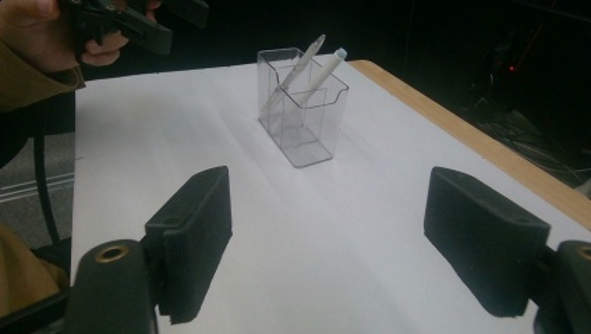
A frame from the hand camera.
camera to the point at x=45, y=280 distance pls
Reply in plain English. Approximately 27.9 cm.
Tell me the distance from the camera to the point at x=411, y=124. Reply in plain English. 48.8 cm from the camera.
What is the distance between the point at x=145, y=25 and the point at x=396, y=98, measured point to point? Reply in plain English. 47.6 cm or so.
Quick check: how far is the point at x=162, y=29 from the point at x=411, y=124? Reply in plain English. My estimate is 38.5 cm.
How far off is the point at x=396, y=98 from whoever took this picture? Reply in plain English. 59.5 cm or so.
Need the farther of the point at x=234, y=95 and the point at x=162, y=29 from the camera. Reply in plain English. The point at x=234, y=95 sits farther back.
Check: the point at x=145, y=25 nearer than 10 cm to camera? Yes or no? no
Depth of the point at x=24, y=192 from the viewer? Reply in plain English. It's 122.7 cm away.
